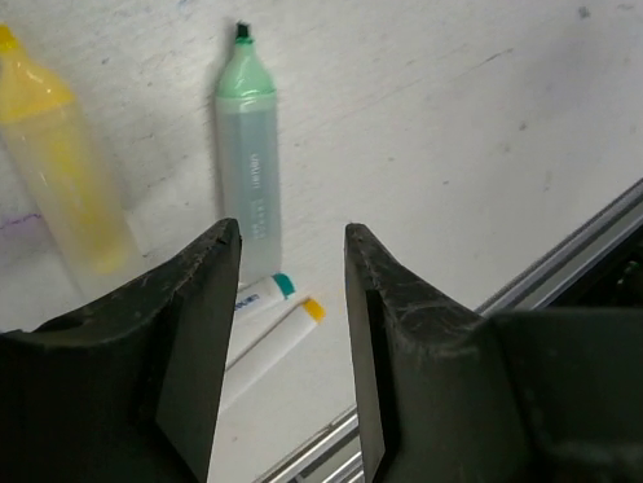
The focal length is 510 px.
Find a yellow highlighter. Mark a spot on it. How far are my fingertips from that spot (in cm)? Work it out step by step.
Where the fingertips would meet: at (290, 234), depth ~ 14.9 cm
Yellow highlighter: at (40, 121), depth ~ 15.1 cm
Forward = object depth - fingertip depth = 15.1 - 14.9 = 0.2 cm
Right of the fingertips ~ -7.5 cm
Down from the fingertips ~ -3.4 cm
Distance = sqrt(forward**2 + right**2 + down**2) = sqrt(0.2**2 + (-7.5)**2 + (-3.4)**2) = 8.2 cm
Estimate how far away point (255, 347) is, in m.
0.238
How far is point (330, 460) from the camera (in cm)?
30.7
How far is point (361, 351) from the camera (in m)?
0.099
